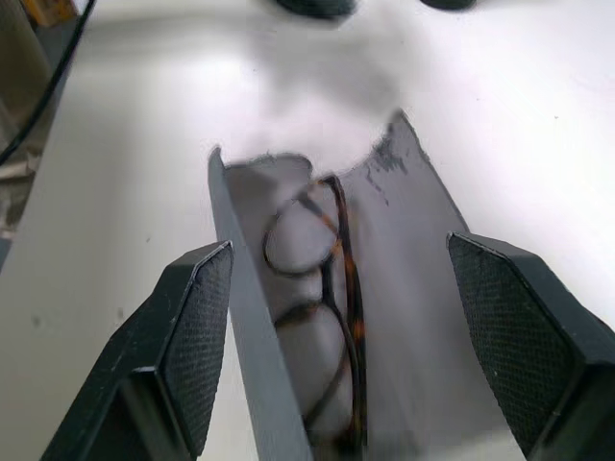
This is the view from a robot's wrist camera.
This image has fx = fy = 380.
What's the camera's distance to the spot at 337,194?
220mm
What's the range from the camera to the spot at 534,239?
204mm
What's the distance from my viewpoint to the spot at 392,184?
225mm
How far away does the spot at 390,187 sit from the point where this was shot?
224mm
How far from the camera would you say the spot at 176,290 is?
70mm
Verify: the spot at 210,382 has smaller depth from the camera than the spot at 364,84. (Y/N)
Y
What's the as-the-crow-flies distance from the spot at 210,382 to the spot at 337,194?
156mm
